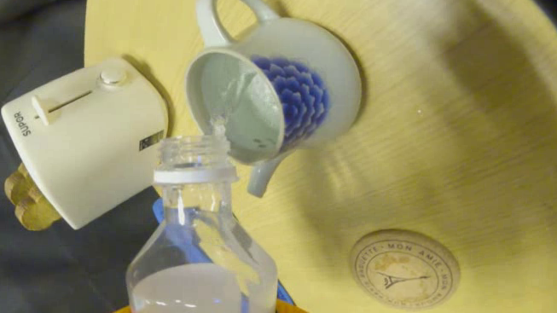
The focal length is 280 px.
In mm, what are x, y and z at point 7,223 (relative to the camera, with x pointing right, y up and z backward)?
(-418, -109, -255)

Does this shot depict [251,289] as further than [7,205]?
No

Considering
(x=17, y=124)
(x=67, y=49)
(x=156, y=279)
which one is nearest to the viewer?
(x=156, y=279)

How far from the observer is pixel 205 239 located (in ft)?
0.300

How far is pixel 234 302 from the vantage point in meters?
0.082

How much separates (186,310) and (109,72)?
1.004 ft

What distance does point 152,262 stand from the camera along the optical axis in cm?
8.6

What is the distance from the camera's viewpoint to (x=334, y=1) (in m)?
0.141

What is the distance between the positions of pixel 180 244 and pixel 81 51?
2.007ft

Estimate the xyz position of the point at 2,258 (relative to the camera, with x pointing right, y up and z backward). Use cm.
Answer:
(-41.5, -17.2, -22.5)

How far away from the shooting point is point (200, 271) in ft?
0.275

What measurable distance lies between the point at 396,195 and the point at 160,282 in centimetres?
16.8

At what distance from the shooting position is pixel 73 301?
270 mm

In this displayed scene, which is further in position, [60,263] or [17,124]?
[60,263]

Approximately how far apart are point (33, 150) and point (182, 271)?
0.774 feet

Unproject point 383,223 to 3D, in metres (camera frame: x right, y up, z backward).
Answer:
(0.088, -0.056, -0.203)

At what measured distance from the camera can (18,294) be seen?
0.216 m

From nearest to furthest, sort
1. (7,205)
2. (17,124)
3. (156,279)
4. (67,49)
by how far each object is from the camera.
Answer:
(156,279)
(17,124)
(7,205)
(67,49)

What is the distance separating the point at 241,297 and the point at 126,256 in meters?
0.378

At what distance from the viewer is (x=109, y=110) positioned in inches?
10.03

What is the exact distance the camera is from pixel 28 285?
0.236 metres

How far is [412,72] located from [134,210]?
447mm

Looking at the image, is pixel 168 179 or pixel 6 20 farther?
pixel 6 20
